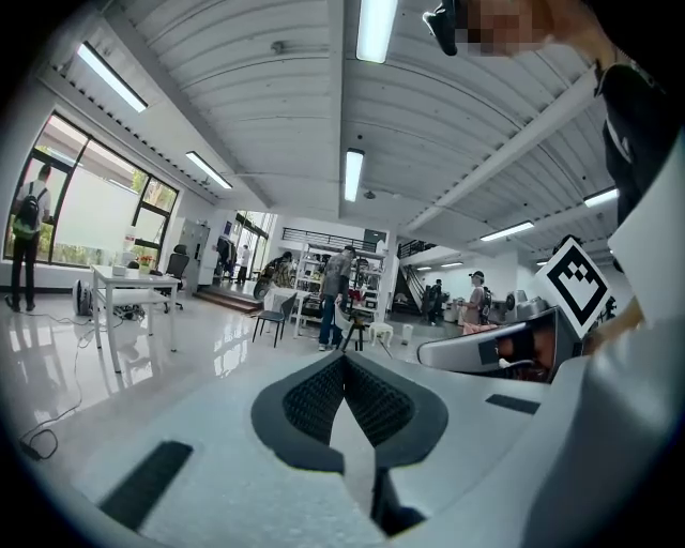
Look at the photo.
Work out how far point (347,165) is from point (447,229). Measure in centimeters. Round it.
332 centimeters

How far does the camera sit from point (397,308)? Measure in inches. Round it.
187 inches

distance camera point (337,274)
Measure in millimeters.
2463 millimeters

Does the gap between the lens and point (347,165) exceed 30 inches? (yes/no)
yes

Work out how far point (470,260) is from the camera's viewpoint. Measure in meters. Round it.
4.58 meters

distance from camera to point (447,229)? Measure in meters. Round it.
3.71 meters

